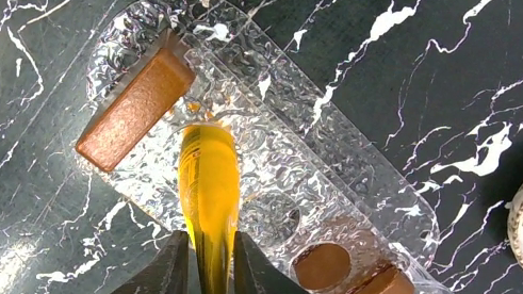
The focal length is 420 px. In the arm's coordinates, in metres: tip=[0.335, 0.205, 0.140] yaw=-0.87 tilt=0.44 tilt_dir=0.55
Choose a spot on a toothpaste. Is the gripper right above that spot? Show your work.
Toothpaste: pixel (209, 179)
Where the gripper would land: (213, 243)
Error right in the picture ≈ 0.001 m
Error up in the picture ≈ 0.018 m
Picture right, in the arm's axes = (cos(yaw), sin(yaw)) = (cos(-0.87), sin(-0.87)) = (0.645, -0.764)
Picture up, in the arm's axes = (-sin(yaw), cos(yaw)) = (0.764, 0.645)
Move = error right * picture right + error up * picture up = 0.001 * (0.645, -0.764) + 0.018 * (0.764, 0.645) = (0.014, 0.011) m
Target = tip + move = (0.335, 0.205) + (0.014, 0.011) = (0.349, 0.216) m
Distance to move = sqrt(0.014^2 + 0.011^2) = 0.018 m
Lined up (within 0.02 m)? 0.018 < 0.02, so yes
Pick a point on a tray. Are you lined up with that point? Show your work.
Tray: pixel (294, 104)
Where the gripper would land: (213, 243)
Error right in the picture ≈ 0.060 m
Error up in the picture ≈ 0.018 m
Picture right, in the arm's axes = (cos(yaw), sin(yaw)) = (cos(-0.87), sin(-0.87)) = (0.645, -0.764)
Picture up, in the arm's axes = (-sin(yaw), cos(yaw)) = (0.764, 0.645)
Move = error right * picture right + error up * picture up = 0.060 * (0.645, -0.764) + 0.018 * (0.764, 0.645) = (0.052, -0.034) m
Target = tip + move = (0.335, 0.205) + (0.052, -0.034) = (0.387, 0.171) m
Distance to move = sqrt(0.052^2 + (-0.034)^2) = 0.062 m
Lined up (within 0.02 m)? 0.062 >= 0.02, so no
